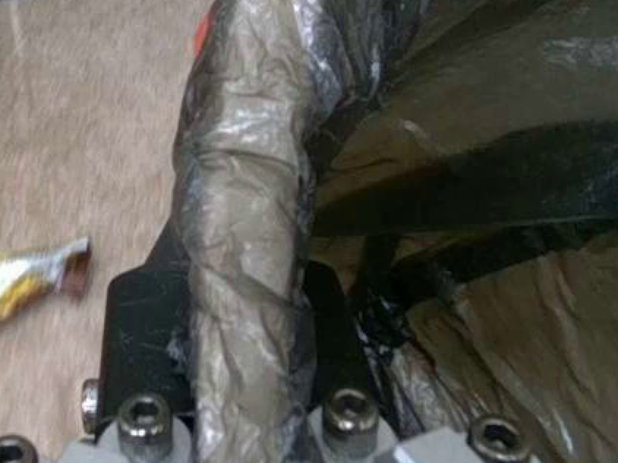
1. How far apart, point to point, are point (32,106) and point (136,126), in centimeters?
14.1 centimeters.
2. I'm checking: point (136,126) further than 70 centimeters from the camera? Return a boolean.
True
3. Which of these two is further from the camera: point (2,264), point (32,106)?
Point (32,106).
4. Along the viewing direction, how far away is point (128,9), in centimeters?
97.0 centimeters.
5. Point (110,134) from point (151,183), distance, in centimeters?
8.7 centimeters.
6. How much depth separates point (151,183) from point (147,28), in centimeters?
14.7 centimeters.
